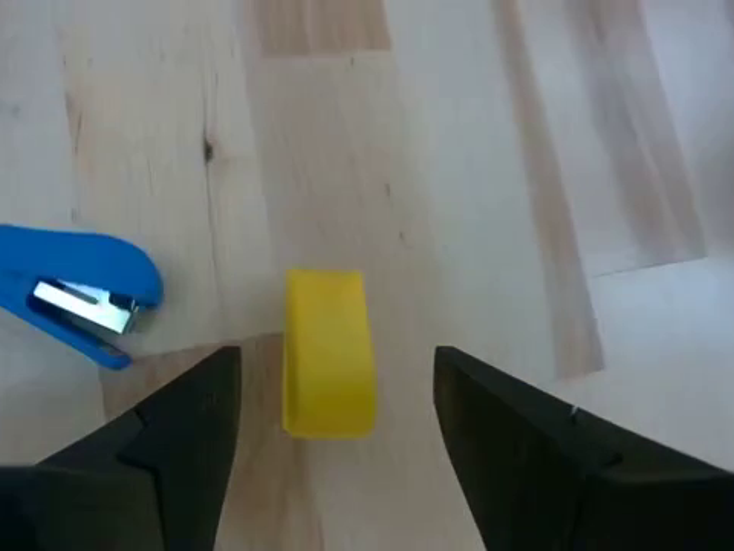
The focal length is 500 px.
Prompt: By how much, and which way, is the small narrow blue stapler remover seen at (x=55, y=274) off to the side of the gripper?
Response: Left: 5.9 cm

